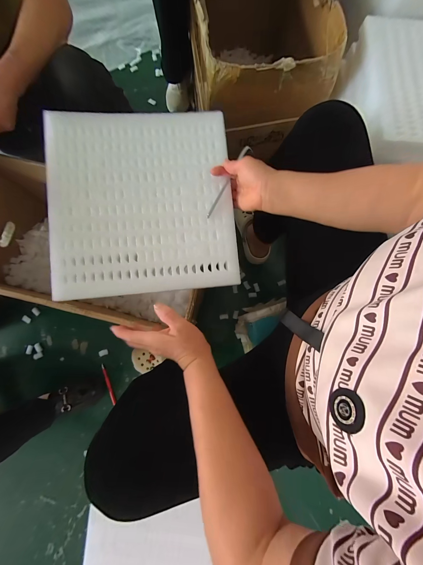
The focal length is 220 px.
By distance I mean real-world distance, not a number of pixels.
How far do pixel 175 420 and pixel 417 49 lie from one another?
3.284ft

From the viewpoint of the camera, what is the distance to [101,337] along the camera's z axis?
76.9 centimetres

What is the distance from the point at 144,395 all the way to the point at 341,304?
0.465 metres

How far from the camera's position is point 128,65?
932 millimetres

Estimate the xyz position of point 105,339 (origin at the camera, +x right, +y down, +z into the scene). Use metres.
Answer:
(-0.370, 0.197, 0.766)

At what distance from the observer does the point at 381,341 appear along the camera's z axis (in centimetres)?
19.8

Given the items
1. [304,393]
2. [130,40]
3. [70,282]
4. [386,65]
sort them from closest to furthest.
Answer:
[304,393] < [70,282] < [386,65] < [130,40]

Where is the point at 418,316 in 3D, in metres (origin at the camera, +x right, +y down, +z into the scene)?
(0.173, 0.028, 0.184)

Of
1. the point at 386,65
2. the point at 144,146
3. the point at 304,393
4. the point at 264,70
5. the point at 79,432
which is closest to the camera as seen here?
the point at 304,393

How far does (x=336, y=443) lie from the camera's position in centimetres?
19.4

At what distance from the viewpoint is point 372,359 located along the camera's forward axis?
19.4 cm

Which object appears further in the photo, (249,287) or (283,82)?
(249,287)

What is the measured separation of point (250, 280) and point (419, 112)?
0.643 metres

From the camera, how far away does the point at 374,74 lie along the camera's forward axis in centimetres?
53.9

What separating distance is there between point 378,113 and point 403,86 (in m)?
0.068

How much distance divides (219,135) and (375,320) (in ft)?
1.319

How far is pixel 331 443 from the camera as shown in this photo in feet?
0.649

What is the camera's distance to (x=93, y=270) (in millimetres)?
394

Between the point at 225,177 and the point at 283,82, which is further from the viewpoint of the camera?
the point at 283,82

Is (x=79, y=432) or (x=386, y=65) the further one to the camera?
(x=79, y=432)

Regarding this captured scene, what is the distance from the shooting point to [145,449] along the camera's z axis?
37.1 centimetres

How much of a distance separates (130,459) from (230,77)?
0.757 meters

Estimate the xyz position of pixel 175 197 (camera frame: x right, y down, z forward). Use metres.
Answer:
(-0.069, -0.162, 0.423)
